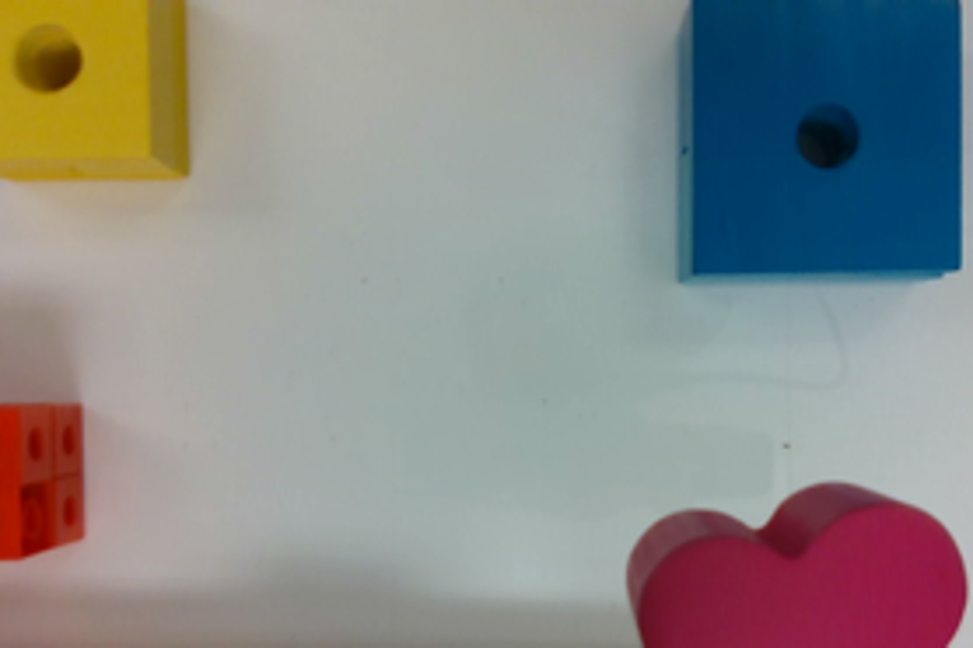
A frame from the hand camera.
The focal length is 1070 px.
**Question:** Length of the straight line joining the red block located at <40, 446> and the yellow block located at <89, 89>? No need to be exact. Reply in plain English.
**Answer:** Best guess: 0.09 m.

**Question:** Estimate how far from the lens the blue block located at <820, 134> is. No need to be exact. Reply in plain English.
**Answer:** Close to 0.29 m.

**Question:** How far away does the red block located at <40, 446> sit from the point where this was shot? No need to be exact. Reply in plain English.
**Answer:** Approximately 0.28 m.

